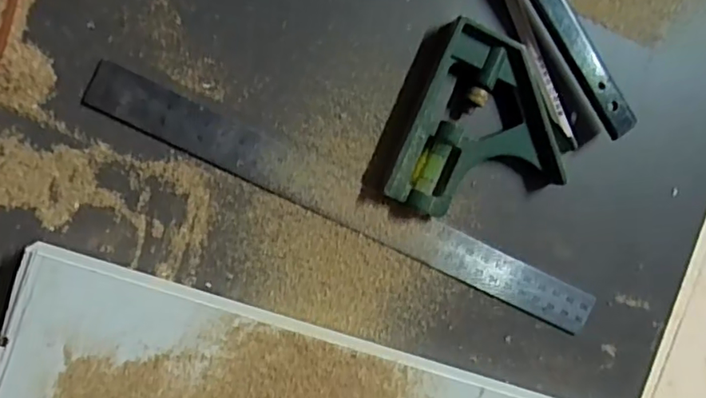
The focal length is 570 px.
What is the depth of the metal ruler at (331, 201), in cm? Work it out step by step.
Opposite edges: (91, 80), (590, 313)
Real size: about 30.4 cm
Size in the image = sqrt((590 - 91)^2 + (313 - 80)^2) = 551 px
Distance = focal length * real size / size in the image = 570 * 30.4 / 551 = 31.4 cm
